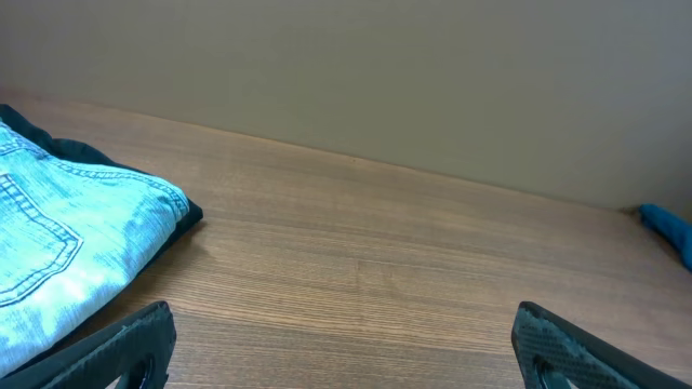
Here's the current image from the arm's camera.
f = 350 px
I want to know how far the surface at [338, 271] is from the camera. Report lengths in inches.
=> 14.4in
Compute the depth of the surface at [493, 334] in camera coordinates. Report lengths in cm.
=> 34.4cm
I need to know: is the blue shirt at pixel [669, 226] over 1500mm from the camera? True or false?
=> false
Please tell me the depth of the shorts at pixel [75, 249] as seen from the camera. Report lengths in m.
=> 0.252m
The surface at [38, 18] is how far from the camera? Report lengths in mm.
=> 487mm
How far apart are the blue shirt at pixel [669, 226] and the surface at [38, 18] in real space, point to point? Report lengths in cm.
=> 108.4cm
